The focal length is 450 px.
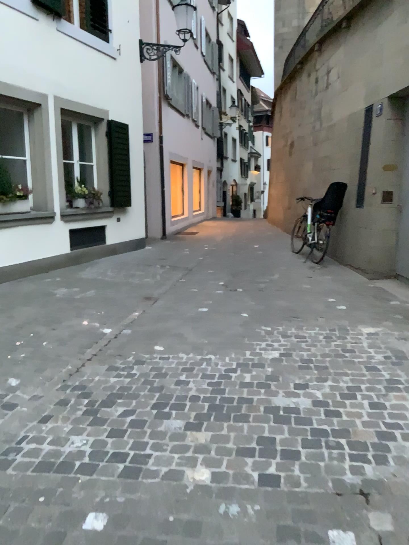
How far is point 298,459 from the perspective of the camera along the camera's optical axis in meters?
2.17

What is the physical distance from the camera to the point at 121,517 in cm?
183

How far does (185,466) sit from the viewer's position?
216 centimetres

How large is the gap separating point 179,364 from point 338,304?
218 centimetres

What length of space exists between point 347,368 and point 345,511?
4.76ft

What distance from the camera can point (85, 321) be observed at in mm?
4422

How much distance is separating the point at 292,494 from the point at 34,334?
2.84 metres

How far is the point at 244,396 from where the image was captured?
2.84 metres

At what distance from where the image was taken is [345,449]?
223 cm

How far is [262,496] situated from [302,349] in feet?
5.85

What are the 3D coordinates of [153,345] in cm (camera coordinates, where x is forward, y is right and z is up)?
(381, -42, -66)

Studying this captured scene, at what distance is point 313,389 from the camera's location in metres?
2.88

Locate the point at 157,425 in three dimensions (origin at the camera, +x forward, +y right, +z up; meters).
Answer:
(2.53, -0.26, -0.89)

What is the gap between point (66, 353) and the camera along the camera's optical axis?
364cm

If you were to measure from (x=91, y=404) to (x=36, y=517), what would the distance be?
0.95 metres

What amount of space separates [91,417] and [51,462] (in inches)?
17.2

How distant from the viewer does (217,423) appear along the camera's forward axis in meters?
2.53

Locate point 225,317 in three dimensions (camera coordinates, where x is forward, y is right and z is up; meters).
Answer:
(4.53, 0.22, -0.50)
